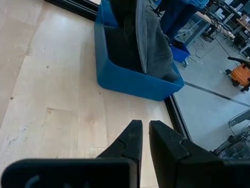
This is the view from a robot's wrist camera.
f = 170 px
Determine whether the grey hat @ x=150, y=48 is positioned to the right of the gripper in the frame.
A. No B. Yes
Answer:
B
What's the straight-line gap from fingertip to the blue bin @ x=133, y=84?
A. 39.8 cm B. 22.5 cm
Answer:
B
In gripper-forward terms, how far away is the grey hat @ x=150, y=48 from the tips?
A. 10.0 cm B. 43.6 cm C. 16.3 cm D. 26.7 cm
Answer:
D
